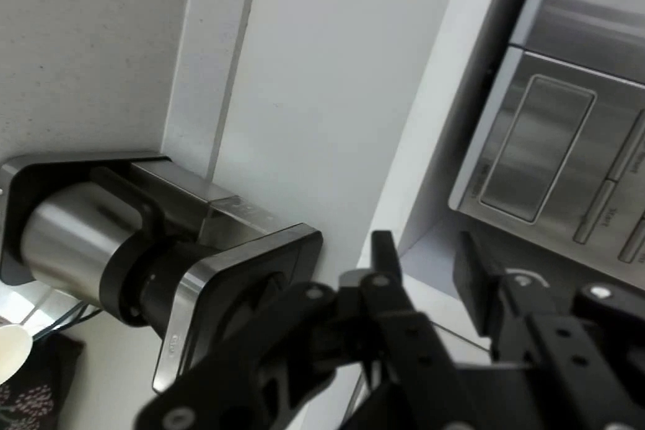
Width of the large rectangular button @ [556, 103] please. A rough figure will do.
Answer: 0.03 m.
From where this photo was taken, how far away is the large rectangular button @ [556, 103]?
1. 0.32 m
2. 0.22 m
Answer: 2.
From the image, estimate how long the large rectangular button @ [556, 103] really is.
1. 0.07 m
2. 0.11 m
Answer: 1.
